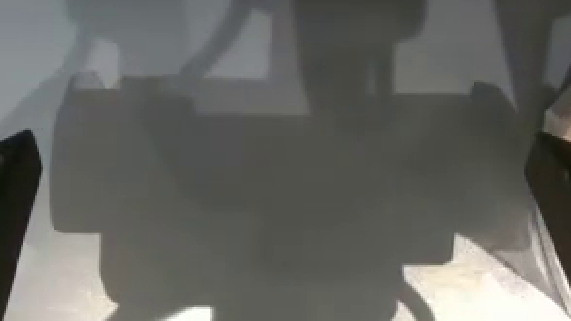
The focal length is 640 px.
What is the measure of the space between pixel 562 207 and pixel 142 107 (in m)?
0.097

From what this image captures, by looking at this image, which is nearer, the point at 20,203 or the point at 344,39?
the point at 20,203

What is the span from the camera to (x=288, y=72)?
0.528 feet

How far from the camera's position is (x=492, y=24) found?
162 mm

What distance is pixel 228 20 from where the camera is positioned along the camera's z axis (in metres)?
0.160

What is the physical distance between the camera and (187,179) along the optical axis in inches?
6.35

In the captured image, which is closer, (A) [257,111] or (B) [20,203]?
(B) [20,203]

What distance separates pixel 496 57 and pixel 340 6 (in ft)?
0.131

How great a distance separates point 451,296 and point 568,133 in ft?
0.159

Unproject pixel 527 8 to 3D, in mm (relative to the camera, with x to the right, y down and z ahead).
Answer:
(58, -36, 162)

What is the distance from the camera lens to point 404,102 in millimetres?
162

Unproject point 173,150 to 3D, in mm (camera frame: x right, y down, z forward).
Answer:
(-29, -2, 161)

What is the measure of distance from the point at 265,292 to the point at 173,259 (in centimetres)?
2.5

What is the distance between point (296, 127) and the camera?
6.37 inches

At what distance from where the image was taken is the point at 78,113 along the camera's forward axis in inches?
6.28

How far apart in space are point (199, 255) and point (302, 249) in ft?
0.086

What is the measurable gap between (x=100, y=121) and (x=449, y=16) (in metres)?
0.090

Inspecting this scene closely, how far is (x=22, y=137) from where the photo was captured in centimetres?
12.2

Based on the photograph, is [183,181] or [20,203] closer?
[20,203]

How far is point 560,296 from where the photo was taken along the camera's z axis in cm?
16.4

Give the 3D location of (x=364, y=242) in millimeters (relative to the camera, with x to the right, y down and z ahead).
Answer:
(19, 21, 163)
